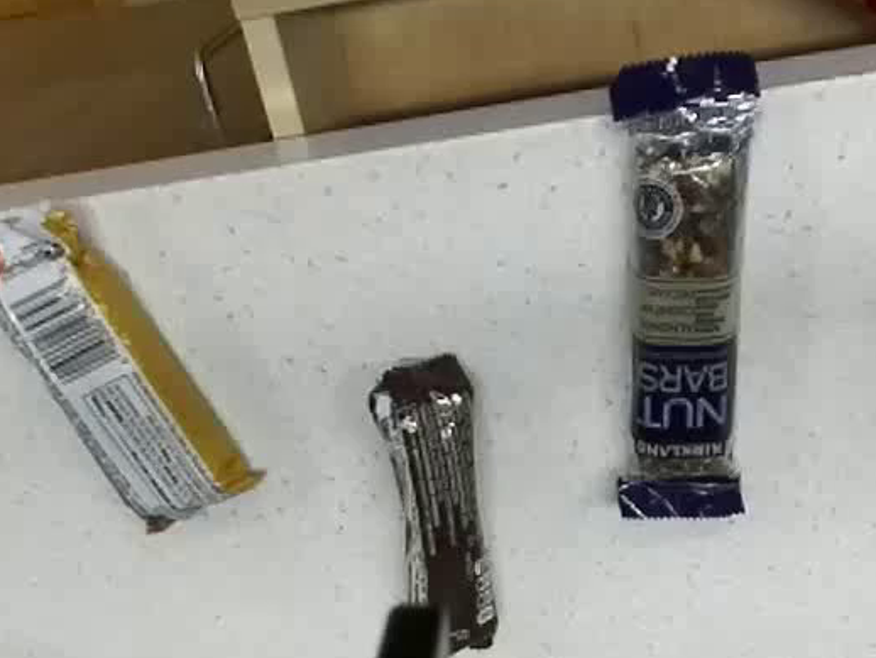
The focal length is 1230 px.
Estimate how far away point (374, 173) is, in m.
0.408
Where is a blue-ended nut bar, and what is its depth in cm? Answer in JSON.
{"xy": [685, 285], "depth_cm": 40.3}
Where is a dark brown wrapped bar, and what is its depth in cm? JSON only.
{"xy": [440, 496], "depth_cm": 43.9}
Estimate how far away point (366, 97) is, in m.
0.546
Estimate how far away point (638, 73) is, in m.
0.382
